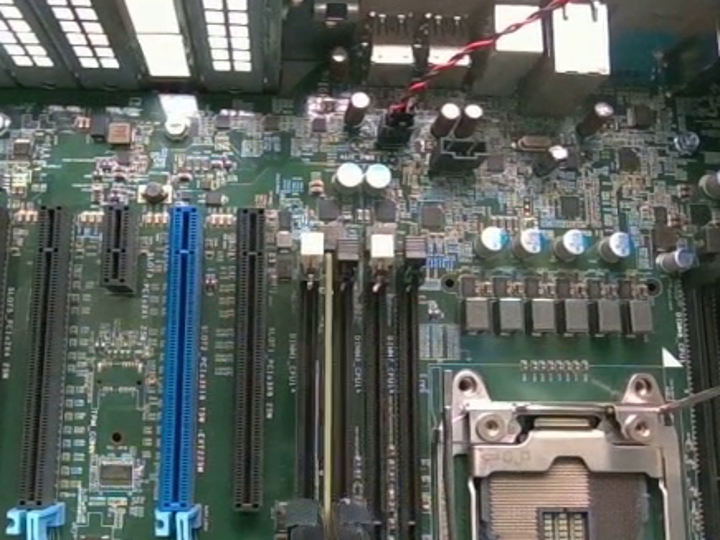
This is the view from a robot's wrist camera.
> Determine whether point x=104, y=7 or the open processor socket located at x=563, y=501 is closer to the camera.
point x=104, y=7
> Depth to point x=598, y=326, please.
20.8 centimetres
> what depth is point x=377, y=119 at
22.0 centimetres
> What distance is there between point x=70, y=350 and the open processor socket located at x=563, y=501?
15.7 centimetres
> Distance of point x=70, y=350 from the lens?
19.2 centimetres
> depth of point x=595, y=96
23.0 centimetres
